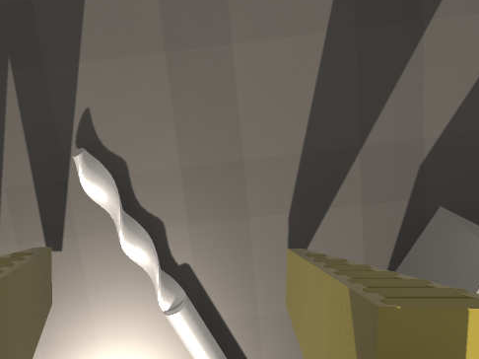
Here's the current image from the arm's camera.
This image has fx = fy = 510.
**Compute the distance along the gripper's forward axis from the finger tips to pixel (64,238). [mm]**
6 millimeters.

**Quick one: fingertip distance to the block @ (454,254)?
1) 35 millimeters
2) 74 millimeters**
2)

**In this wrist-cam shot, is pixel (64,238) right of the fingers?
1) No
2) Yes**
1)

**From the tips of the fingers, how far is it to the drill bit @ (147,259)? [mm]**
8 millimeters.

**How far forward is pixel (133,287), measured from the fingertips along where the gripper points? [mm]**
8 millimeters.

